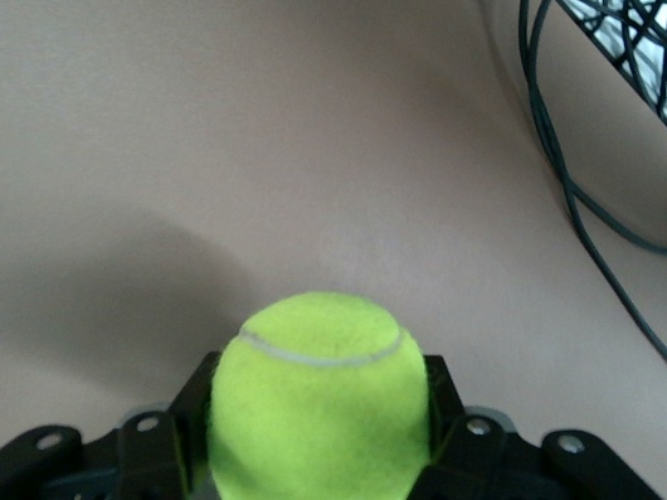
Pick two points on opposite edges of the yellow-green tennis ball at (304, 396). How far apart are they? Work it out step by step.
Actual size ≈ 5.8 cm
Endpoints: (212, 396), (427, 396)
Size in the image = 427 - 212 = 215 px
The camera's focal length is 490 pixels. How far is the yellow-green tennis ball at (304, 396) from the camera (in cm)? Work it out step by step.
Depth = focal length · actual size / size in the image = 490 · 5.8 / 215 = 13.2 cm
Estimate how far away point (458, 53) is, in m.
0.250
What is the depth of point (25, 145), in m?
0.172
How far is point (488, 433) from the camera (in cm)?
10.9
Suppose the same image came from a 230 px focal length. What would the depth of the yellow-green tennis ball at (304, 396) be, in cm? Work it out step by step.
Depth = focal length · actual size / size in the image = 230 · 5.8 / 215 = 6.2 cm
